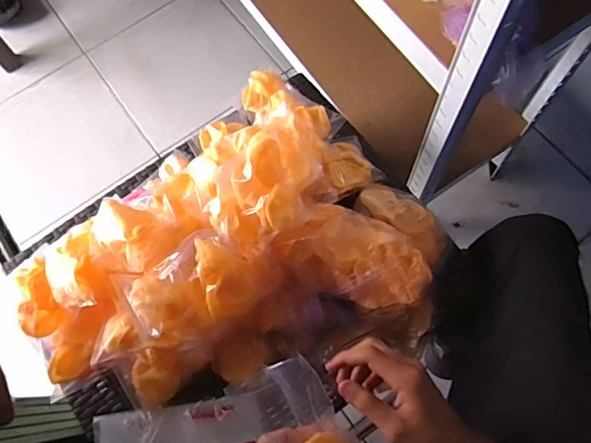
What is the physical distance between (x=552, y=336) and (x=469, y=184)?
2.258 ft

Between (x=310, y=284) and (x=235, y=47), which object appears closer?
(x=310, y=284)

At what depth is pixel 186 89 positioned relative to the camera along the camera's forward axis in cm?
130.9

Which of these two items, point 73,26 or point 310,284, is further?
point 73,26

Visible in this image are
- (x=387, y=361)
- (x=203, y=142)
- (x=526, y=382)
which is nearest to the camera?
(x=387, y=361)

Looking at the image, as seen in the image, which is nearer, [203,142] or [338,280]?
[338,280]

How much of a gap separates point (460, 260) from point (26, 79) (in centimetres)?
125.2

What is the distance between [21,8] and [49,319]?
1180 millimetres

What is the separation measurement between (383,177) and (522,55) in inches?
8.93

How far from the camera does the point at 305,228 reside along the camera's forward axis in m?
0.60

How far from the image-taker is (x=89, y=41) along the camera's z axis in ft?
4.53

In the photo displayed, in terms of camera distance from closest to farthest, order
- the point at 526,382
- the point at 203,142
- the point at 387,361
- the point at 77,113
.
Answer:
the point at 387,361 → the point at 526,382 → the point at 203,142 → the point at 77,113

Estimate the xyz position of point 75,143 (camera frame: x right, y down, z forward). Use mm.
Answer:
(-583, -207, 1307)

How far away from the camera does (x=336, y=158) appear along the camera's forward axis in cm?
68.4

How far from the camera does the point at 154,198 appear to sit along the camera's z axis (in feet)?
1.98

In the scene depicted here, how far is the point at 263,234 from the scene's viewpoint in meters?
0.58

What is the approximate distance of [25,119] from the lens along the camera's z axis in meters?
1.31

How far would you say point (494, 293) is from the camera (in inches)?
24.43

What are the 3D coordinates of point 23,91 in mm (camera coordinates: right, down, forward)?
(-738, -354, 1337)

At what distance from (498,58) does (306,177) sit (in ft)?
0.84

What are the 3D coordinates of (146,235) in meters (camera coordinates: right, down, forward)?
(-0.169, 0.015, 0.557)

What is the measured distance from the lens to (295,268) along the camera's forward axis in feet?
2.00

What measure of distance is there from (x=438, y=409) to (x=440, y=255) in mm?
269
